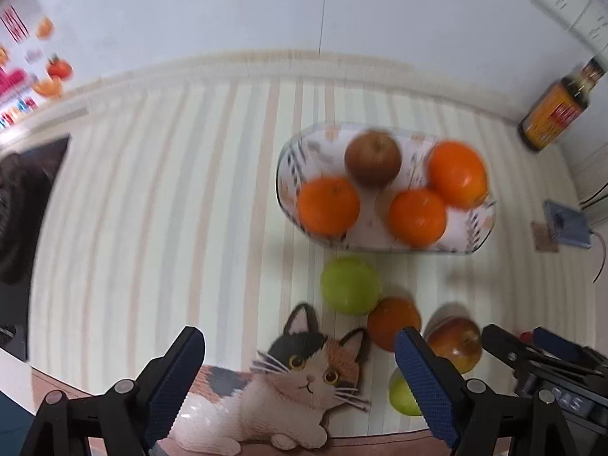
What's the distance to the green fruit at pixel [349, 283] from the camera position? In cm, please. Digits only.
24
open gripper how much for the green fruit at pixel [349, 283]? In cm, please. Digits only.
6
